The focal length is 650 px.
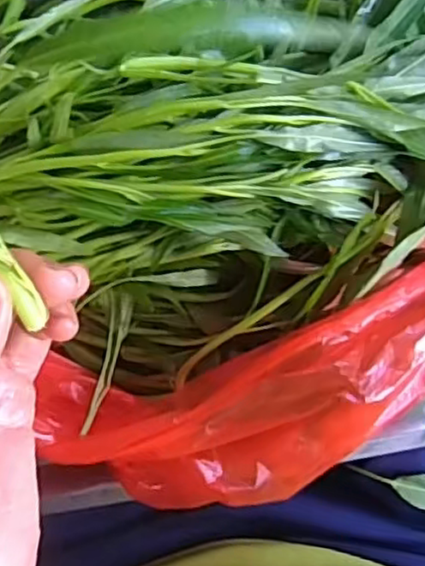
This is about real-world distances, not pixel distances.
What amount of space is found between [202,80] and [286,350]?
13.7 cm

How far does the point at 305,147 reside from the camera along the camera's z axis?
0.281 meters

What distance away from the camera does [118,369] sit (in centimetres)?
36.1

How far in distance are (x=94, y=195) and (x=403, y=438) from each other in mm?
241

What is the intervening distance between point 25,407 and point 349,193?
177 mm

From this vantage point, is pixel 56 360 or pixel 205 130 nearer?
pixel 205 130

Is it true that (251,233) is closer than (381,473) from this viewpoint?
Yes

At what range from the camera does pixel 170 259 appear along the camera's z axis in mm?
299

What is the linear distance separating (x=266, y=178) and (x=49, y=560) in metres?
0.250

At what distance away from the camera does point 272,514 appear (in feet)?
1.331

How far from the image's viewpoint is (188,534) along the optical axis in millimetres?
397

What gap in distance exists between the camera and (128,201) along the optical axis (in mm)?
275

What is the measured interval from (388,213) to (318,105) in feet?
0.219

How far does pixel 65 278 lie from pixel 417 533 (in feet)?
0.962

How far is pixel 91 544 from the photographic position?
389 millimetres

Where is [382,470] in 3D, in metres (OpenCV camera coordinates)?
(0.100, 0.109, 0.401)

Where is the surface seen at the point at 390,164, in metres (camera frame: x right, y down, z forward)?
(0.087, -0.058, 0.313)

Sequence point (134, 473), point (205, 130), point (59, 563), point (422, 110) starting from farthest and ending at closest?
point (59, 563)
point (134, 473)
point (422, 110)
point (205, 130)

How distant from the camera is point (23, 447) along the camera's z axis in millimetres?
246

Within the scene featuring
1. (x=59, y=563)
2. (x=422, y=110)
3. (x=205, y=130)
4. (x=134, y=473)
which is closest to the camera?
(x=205, y=130)

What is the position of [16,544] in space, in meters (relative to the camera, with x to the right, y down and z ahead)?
(-0.064, 0.084, 0.223)

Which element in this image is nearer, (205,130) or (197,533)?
(205,130)

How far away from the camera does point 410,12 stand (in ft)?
1.031
